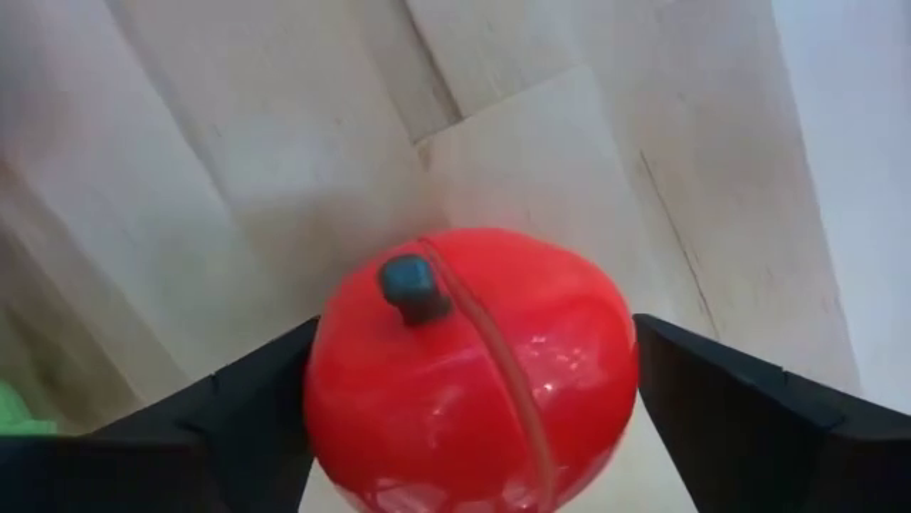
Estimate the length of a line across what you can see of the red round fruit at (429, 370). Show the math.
True span ~ 5.6 cm
Edges: (306, 369), (637, 372)
Apparent span = sqrt((637 - 306)**2 + (372 - 369)**2) = 331 px
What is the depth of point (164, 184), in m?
0.10
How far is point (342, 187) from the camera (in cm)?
10.8
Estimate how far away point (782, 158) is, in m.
0.12
